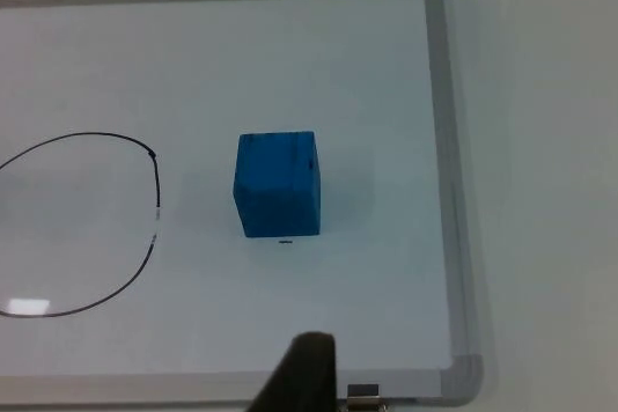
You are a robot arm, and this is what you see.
Operator: If you set the metal binder clip next to the blue cube at pixel (278, 173) on a table, which would be smaller?
Robot: The metal binder clip.
Operator: On screen, is the hand-drawn black circle positioned down or up compared with the metal binder clip?
Robot: Up.
Operator: Which side of the image would the hand-drawn black circle move toward on its way to the metal binder clip, the left or the right?
Robot: Right.
